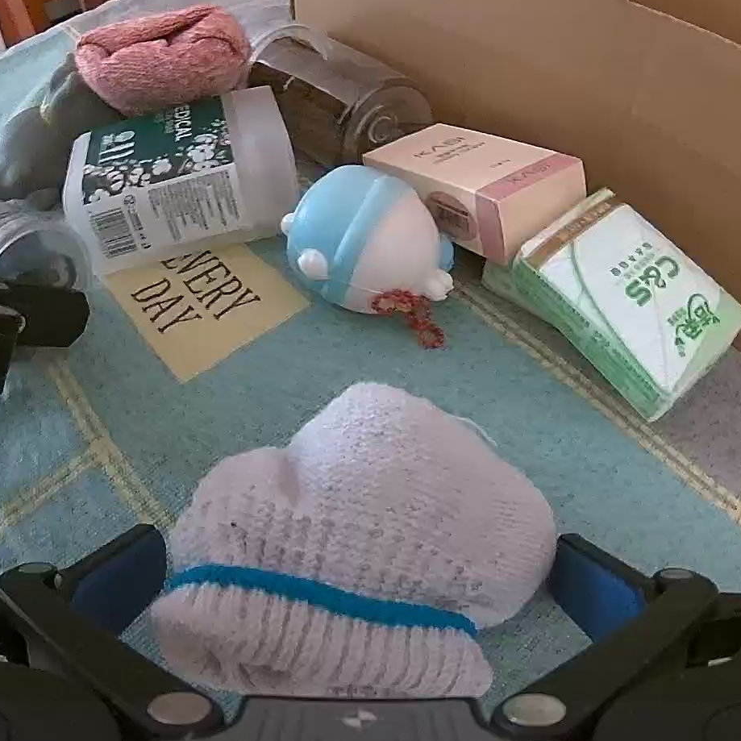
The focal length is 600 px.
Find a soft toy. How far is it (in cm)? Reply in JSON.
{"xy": [363, 234], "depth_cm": 16.9}
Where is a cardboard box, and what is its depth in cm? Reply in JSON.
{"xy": [489, 190], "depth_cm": 17.2}
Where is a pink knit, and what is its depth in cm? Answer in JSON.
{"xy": [147, 63], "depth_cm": 18.3}
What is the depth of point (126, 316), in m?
0.20
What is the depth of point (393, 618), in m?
0.11
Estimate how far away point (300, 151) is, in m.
0.26
